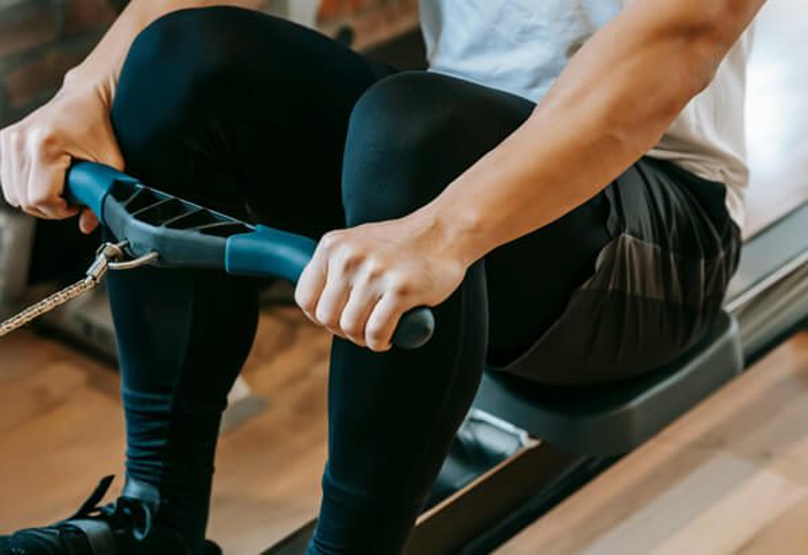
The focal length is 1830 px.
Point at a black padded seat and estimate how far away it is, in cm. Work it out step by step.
Pixel: (614, 402)
Edges: (477, 407), (741, 369)
Apparent size = √((741 − 477)² + (407 − 369)²) = 267 px
Physical size ≈ 30.1 cm
Distance from the camera = focal length × physical size ÷ apparent size = 1830 × 30.1 ÷ 267 = 206.3 cm
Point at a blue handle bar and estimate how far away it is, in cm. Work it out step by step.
Pixel: (205, 243)
Edges: (65, 183), (434, 329)
Apparent size = √((434 − 65)² + (329 − 183)²) = 397 px
Physical size ≈ 35.9 cm
Distance from the camera = focal length × physical size ÷ apparent size = 1830 × 35.9 ÷ 397 = 165.5 cm
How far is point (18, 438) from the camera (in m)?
2.540
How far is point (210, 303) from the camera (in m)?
1.926
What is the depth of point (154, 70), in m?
1.893
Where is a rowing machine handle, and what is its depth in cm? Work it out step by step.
Pixel: (240, 248)
Edges: (68, 173), (434, 329)
Apparent size = √((434 − 68)² + (329 − 173)²) = 398 px
Physical size ≈ 35.2 cm
Distance from the camera = focal length × physical size ÷ apparent size = 1830 × 35.2 ÷ 398 = 161.8 cm
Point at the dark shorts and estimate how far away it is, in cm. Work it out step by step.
Pixel: (643, 279)
Edges: (570, 381), (713, 182)
Apparent size = √((713 − 570)² + (381 − 182)²) = 245 px
Physical size ≈ 26.1 cm
Distance from the camera = focal length × physical size ÷ apparent size = 1830 × 26.1 ÷ 245 = 195.0 cm
